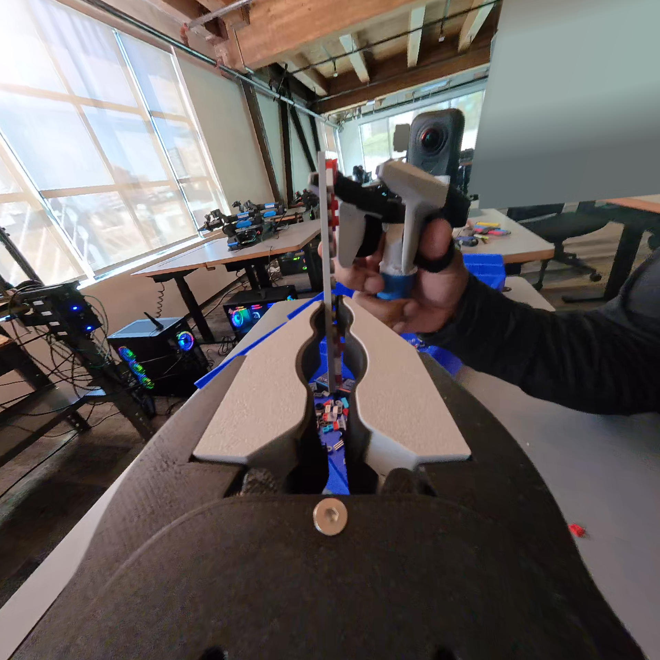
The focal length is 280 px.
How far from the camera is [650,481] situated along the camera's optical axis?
29.3 centimetres

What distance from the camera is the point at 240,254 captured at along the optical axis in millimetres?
2016

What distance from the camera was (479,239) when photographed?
1141 mm

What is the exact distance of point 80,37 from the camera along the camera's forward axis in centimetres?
245.0

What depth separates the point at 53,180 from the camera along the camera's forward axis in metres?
2.22

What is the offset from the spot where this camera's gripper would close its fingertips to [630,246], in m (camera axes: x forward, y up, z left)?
(1.527, 0.487, -1.823)

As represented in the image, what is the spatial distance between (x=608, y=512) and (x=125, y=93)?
14.287 ft

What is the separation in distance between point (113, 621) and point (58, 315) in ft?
4.49

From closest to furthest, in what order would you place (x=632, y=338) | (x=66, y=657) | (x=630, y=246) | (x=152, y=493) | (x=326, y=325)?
(x=66, y=657), (x=152, y=493), (x=326, y=325), (x=632, y=338), (x=630, y=246)

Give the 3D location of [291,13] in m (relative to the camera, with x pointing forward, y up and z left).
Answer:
(3.791, 4.332, 0.525)

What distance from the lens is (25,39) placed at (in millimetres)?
2095

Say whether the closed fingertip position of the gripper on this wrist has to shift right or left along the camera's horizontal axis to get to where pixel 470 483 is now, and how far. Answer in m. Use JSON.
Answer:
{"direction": "right", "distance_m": 0.030}

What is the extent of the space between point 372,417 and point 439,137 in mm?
268

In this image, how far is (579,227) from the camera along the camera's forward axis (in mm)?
1955

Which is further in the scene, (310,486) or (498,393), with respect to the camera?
(498,393)

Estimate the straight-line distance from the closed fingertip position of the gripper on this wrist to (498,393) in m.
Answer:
0.40

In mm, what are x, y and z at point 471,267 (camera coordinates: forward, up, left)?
(707, 160, -360)

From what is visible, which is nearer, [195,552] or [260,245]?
[195,552]

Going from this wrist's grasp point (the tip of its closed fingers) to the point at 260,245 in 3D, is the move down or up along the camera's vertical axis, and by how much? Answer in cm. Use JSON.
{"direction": "up", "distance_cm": 63.7}

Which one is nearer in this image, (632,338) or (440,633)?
(440,633)

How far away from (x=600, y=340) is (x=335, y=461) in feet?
1.11

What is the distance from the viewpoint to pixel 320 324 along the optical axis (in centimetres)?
12.6

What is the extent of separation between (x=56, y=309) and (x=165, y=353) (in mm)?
763

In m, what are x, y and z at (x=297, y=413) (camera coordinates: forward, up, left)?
(0.075, -0.022, 0.009)

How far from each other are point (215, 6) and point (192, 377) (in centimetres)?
454.0

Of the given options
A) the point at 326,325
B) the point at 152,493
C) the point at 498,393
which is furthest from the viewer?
the point at 498,393

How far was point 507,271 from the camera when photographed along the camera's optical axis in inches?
41.35
